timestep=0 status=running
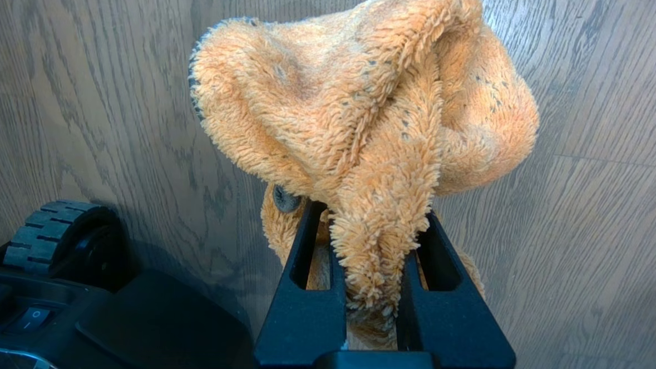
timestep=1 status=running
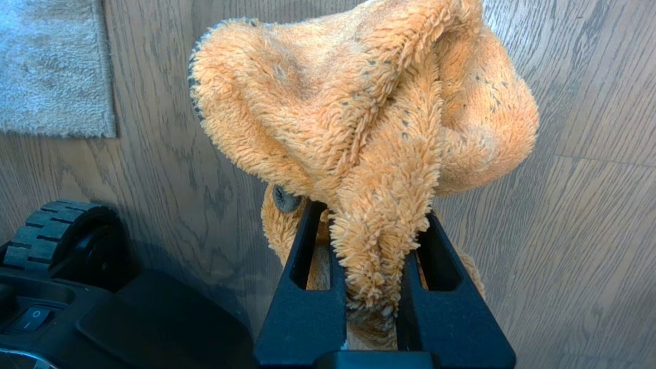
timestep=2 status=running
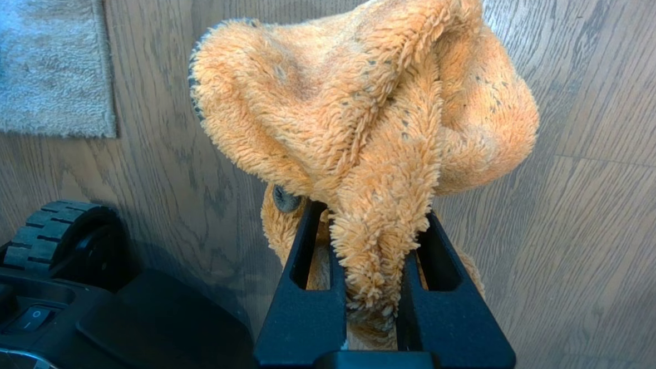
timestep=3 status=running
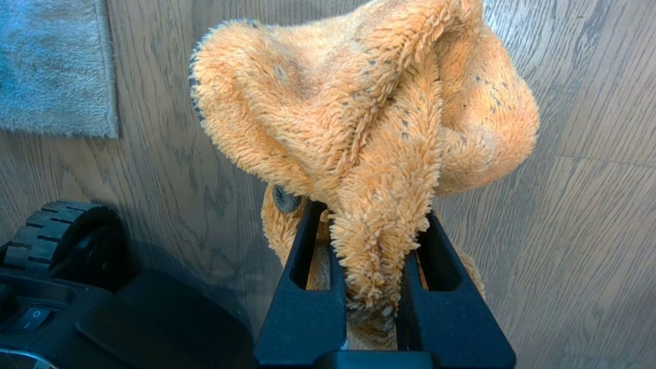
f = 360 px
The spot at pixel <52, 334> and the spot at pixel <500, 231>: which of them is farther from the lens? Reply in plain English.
The spot at pixel <500, 231> lies farther out.
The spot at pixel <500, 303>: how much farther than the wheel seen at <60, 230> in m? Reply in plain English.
Roughly 0.103 metres.
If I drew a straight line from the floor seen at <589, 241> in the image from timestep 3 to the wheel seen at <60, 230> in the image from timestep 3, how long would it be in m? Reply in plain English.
~0.628 metres
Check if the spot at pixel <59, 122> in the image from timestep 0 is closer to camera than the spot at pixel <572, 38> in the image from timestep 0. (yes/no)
no
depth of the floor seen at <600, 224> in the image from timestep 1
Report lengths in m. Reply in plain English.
The camera is 0.434 metres from the floor seen at <600, 224> in the image from timestep 1.
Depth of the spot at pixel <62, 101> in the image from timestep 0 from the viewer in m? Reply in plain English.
It's 0.430 metres away.
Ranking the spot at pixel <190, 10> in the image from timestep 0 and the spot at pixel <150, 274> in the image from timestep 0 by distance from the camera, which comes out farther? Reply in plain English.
The spot at pixel <150, 274> in the image from timestep 0 is the more distant one.
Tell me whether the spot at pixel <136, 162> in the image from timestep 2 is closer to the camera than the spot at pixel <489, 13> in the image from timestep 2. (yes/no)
no
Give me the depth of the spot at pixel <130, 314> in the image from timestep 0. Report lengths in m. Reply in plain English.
Around 0.350 metres.
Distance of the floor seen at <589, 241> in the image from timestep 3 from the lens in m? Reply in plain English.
0.445 metres from the camera.
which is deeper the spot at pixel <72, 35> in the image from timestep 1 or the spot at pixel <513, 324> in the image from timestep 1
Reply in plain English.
The spot at pixel <513, 324> in the image from timestep 1 is the more distant one.
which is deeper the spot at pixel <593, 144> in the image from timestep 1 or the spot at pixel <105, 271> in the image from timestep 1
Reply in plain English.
The spot at pixel <105, 271> in the image from timestep 1 is further away.
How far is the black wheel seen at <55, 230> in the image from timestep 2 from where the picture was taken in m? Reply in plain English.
The camera is 0.391 metres from the black wheel seen at <55, 230> in the image from timestep 2.
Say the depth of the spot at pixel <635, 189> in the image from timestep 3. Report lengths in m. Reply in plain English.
It's about 0.412 metres away.
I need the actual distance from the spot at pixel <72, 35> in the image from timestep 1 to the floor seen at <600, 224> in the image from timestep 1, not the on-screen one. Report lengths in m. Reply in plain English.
About 0.648 metres apart.
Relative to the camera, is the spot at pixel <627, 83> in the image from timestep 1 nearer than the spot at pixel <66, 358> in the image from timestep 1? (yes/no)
no
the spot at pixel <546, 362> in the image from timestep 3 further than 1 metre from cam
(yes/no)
no
